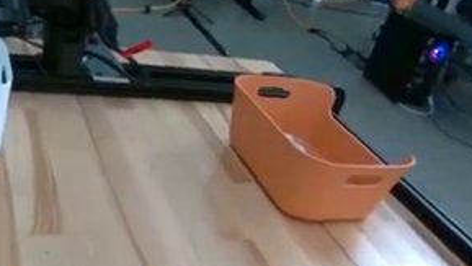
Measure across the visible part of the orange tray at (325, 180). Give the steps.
Real size ≈ 20.0 cm
Edge pixels: (235, 88), (373, 206)
Size in pixels = √((373 - 235)² + (206 - 88)²) = 182 px
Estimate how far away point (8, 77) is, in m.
0.51
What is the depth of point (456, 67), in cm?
354.9
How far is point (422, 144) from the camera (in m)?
3.02
